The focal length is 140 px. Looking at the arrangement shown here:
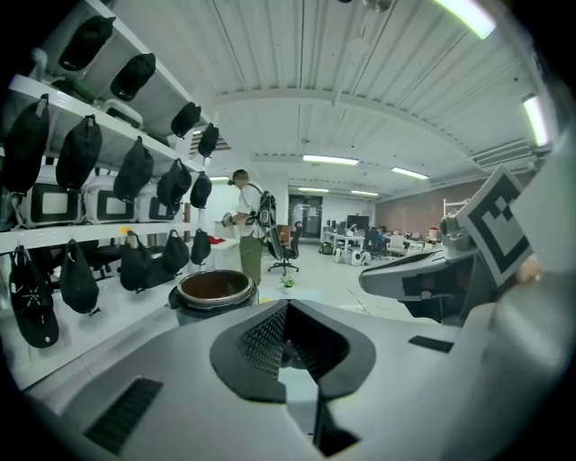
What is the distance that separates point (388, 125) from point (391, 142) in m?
0.595

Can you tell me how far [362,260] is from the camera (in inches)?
136.18

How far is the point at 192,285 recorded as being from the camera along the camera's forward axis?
383mm

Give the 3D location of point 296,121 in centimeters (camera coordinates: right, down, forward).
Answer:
(19.1, -196.9, 203.5)

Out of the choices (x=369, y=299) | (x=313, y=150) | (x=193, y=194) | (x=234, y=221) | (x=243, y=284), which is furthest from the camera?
(x=313, y=150)

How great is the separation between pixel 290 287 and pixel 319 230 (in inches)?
177.47

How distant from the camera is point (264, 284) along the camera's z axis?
2.275 meters

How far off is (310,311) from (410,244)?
16.908ft

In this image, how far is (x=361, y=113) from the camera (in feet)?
5.273

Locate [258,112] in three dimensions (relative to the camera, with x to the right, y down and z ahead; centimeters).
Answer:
(-44.9, -198.5, 181.3)

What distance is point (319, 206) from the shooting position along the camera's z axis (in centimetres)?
506.9

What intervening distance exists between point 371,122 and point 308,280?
3103mm

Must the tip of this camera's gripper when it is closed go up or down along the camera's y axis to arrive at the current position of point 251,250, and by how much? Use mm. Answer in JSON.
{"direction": "down", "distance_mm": 173}

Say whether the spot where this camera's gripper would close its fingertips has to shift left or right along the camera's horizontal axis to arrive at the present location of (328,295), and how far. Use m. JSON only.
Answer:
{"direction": "right", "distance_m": 0.648}

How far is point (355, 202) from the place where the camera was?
5032 mm

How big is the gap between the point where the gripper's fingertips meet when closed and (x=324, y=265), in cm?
360.4

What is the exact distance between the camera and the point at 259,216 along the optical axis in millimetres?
1559

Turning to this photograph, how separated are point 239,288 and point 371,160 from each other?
13.733 ft

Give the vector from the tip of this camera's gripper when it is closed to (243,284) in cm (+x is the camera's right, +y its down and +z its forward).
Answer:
(-15.1, 12.5, 32.3)

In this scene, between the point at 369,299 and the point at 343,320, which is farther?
the point at 369,299

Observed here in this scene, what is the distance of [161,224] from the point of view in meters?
0.582

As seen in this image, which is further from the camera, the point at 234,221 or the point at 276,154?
the point at 276,154

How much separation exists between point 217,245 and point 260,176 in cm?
370.0

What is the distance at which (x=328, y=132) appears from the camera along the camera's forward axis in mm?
2283

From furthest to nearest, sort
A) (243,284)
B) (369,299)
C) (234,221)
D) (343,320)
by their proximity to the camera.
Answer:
(369,299), (234,221), (243,284), (343,320)

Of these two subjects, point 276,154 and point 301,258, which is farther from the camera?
point 301,258

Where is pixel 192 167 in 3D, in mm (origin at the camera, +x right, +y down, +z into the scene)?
(-637, -439, 770)
